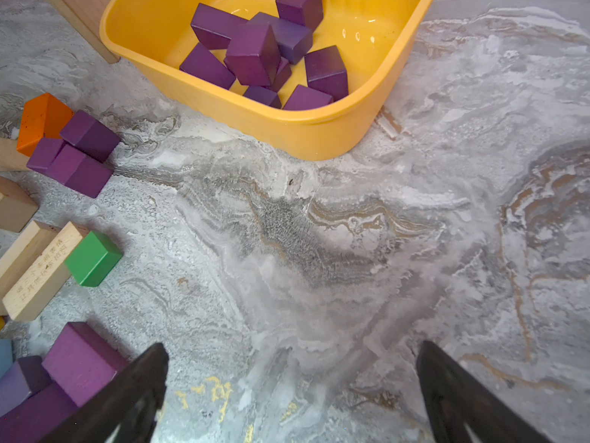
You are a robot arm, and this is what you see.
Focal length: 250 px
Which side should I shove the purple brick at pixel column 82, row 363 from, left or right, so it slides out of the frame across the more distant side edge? left
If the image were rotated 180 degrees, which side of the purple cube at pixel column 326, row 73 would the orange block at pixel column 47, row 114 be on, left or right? right
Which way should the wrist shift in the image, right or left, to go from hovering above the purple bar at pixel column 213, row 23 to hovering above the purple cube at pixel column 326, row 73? right
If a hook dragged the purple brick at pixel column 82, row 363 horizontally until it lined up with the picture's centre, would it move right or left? right
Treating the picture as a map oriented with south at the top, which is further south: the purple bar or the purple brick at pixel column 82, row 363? the purple bar
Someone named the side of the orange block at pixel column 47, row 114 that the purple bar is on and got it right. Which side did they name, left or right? right
